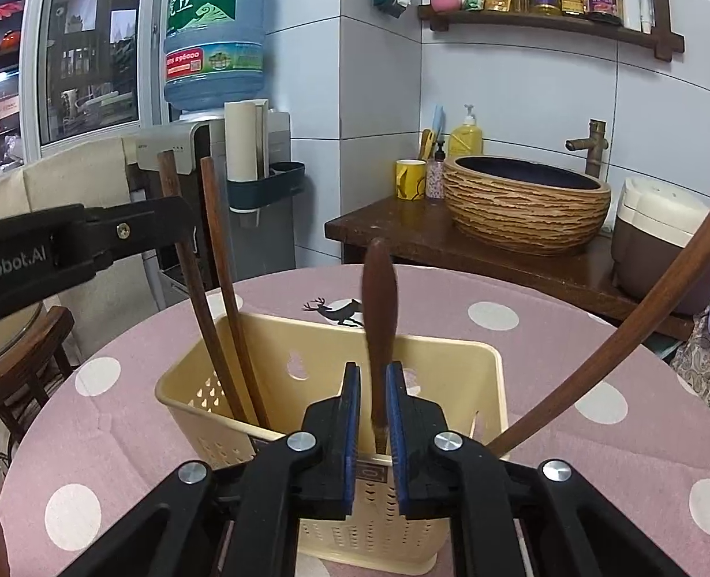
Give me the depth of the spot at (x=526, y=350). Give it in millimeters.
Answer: Around 382 millimeters.
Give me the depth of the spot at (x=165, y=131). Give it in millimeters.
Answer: Around 663 millimeters.
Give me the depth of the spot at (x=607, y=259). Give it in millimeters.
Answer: Around 601 millimeters.
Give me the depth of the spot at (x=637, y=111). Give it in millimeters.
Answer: Around 623 millimeters.
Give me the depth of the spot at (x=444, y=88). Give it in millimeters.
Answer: Around 926 millimeters.
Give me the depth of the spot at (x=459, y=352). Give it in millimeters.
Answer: Around 159 millimeters.
